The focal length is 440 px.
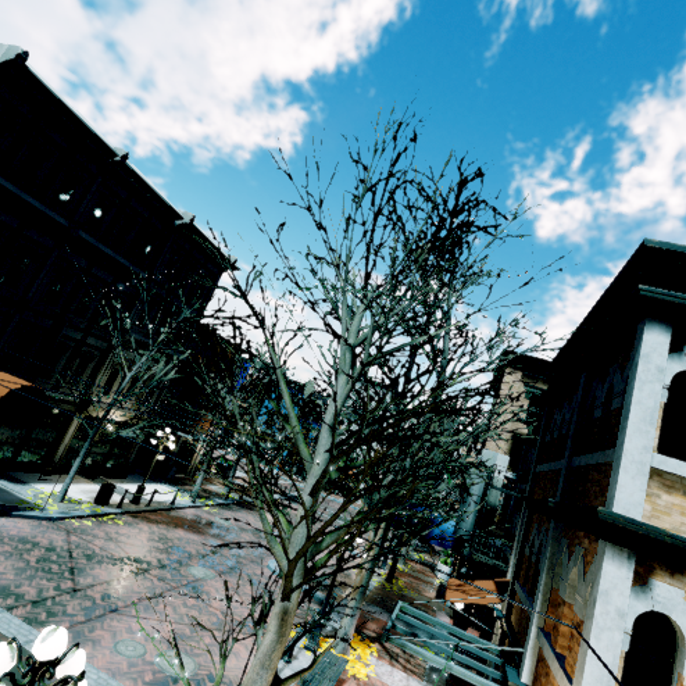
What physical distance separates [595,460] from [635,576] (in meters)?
1.86

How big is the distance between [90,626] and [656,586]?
1239 centimetres

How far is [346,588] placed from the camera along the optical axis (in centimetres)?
2124

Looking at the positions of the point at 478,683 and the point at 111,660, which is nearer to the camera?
the point at 478,683

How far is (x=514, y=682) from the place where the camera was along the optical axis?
717cm

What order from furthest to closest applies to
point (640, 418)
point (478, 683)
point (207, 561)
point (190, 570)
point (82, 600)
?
point (207, 561) > point (190, 570) > point (82, 600) > point (478, 683) > point (640, 418)

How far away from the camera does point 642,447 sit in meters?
5.16

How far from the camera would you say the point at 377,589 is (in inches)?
875

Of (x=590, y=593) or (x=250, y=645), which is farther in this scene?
(x=250, y=645)

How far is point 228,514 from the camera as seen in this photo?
27112 mm

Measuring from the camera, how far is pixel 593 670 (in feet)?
15.5

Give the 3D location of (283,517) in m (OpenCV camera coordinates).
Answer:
(-0.72, 2.19, 5.84)

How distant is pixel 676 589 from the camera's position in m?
4.81

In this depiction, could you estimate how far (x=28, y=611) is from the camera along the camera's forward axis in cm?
1137

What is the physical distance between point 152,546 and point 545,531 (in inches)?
588

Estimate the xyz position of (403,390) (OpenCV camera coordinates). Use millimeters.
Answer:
(2376, 1776, 16959)

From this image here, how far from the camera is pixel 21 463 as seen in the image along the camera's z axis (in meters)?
20.9

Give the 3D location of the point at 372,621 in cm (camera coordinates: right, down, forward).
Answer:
(126, 1077, 1792)

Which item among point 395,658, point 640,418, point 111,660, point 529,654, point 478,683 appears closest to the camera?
point 640,418

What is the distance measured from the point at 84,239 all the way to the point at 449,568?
90.6ft

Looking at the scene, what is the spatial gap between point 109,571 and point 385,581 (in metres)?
14.3

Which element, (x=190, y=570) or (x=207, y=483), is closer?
(x=190, y=570)

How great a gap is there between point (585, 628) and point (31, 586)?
44.2 ft
